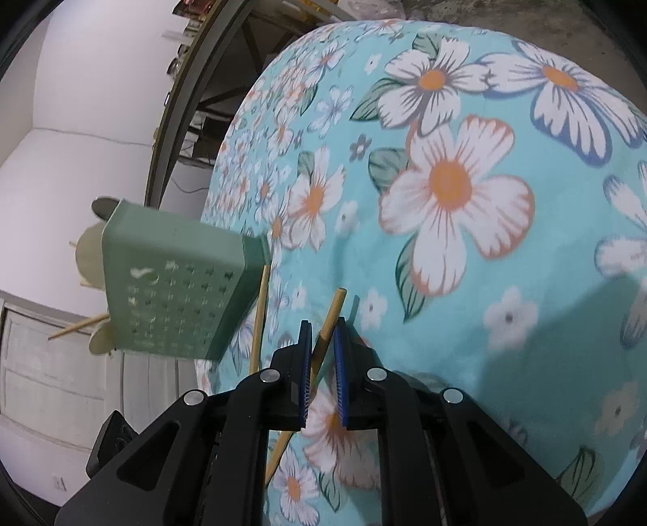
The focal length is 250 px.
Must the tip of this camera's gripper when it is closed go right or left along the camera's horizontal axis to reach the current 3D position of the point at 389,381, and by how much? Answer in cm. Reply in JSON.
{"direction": "right", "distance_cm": 2.2}

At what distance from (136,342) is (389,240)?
28.3cm

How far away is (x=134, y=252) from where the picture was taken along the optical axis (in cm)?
14.6

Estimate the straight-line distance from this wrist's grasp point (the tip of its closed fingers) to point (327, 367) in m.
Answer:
0.018

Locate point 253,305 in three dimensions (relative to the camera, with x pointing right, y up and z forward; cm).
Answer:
(-5.8, -3.2, 20.8)

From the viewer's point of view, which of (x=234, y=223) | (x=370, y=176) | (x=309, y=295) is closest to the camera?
(x=370, y=176)

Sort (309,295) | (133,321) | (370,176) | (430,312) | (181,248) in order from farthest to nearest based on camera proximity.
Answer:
1. (133,321)
2. (181,248)
3. (309,295)
4. (370,176)
5. (430,312)

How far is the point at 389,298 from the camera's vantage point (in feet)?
0.316

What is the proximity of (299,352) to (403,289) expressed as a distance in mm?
49

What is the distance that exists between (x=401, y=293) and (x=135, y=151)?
2.585 m

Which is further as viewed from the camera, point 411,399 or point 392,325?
point 392,325

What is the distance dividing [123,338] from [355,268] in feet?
0.869

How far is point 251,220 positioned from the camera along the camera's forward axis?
0.850 feet

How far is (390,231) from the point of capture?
10.1cm

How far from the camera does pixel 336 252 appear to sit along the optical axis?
0.424 feet

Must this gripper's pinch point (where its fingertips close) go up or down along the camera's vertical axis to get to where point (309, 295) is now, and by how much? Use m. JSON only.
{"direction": "up", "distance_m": 0.020}

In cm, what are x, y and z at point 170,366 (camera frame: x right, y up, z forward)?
(-103.1, -67.8, 138.3)

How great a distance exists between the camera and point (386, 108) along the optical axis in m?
0.112

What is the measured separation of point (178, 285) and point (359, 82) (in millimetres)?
208

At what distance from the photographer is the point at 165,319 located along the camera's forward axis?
20.8cm

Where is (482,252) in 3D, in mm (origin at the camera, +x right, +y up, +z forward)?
(51, 5, 67)

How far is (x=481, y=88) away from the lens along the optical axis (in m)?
0.066

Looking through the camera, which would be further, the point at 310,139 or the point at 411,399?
the point at 310,139

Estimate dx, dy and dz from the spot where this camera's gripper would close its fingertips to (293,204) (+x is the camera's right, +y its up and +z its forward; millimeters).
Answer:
(-21, 84, 51)

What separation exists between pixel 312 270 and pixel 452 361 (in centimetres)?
9.4

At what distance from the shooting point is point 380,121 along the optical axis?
115 millimetres
